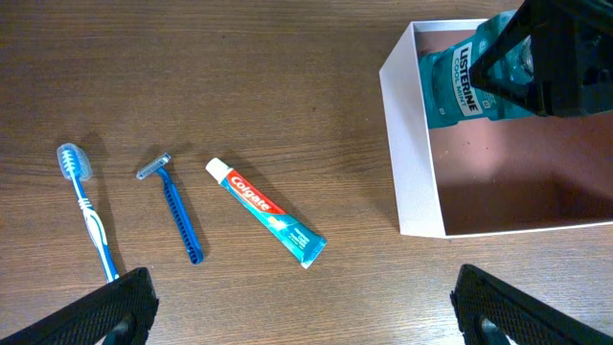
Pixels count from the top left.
Q1. Would a robot be mistaken if it reported that the toothpaste tube appears left of the blue bottle at (458, 102) in the camera image?
A1. No

Q2. For an observer opposite the camera and looking at it, does the blue bottle at (458, 102) appear to the right of the toothpaste tube?
A2. No

